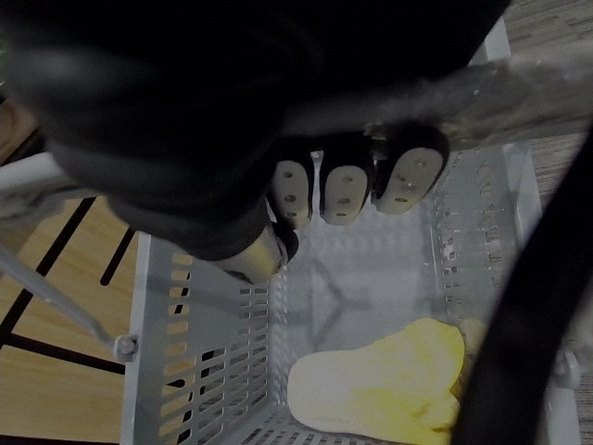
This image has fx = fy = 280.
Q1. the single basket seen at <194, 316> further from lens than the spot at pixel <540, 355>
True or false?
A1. True

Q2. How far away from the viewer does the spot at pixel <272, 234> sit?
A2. It's roughly 98 mm from the lens.

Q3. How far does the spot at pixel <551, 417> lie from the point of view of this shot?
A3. Around 116 mm.

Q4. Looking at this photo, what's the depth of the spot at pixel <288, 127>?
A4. Somewhere near 74 mm.

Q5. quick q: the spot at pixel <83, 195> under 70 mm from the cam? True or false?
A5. False

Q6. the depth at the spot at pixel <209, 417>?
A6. Depth: 244 mm.

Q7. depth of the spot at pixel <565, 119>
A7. Close to 68 mm.

